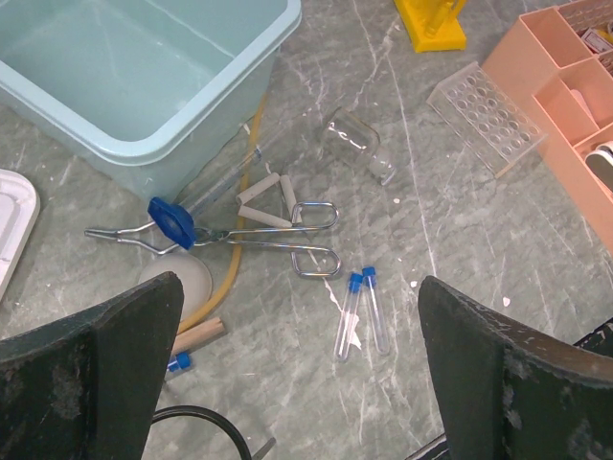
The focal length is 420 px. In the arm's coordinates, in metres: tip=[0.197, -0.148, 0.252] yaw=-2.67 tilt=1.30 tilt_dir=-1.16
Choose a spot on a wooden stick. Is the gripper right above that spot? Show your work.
Wooden stick: at (208, 330)
Where the gripper would land: (250, 357)
Offset right in the picture ≈ -0.038 m
Offset up in the picture ≈ 0.020 m
Picture right, in the arm's axes = (cos(yaw), sin(yaw)) = (cos(-2.67), sin(-2.67)) = (-0.891, -0.454)
Picture up, in the arm's axes = (-sin(yaw), cos(yaw)) = (0.454, -0.891)
Move = offset right × picture right + offset up × picture up = -0.038 × (-0.891, -0.454) + 0.020 × (0.454, -0.891) = (0.043, -0.001) m
Goal = tip + move = (0.197, -0.148) + (0.043, -0.001) = (0.240, -0.149) m
Distance to move = √(0.043² + (-0.001)²) = 0.043 m
Lined up (within 0.02 m)? 0.043 ≥ 0.02, so no
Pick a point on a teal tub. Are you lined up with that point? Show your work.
Teal tub: at (135, 76)
Where the gripper would land: (250, 357)
Offset right in the picture ≈ -0.146 m
Offset up in the picture ≈ 0.288 m
Picture right, in the arm's axes = (cos(yaw), sin(yaw)) = (cos(-2.67), sin(-2.67)) = (-0.891, -0.454)
Picture up, in the arm's axes = (-sin(yaw), cos(yaw)) = (0.454, -0.891)
Move = offset right × picture right + offset up × picture up = -0.146 × (-0.891, -0.454) + 0.288 × (0.454, -0.891) = (0.261, -0.190) m
Goal = tip + move = (0.197, -0.148) + (0.261, -0.190) = (0.458, -0.338) m
Distance to move = √(0.261² + (-0.190)²) = 0.323 m
Lined up (within 0.02 m)? 0.323 ≥ 0.02, so no
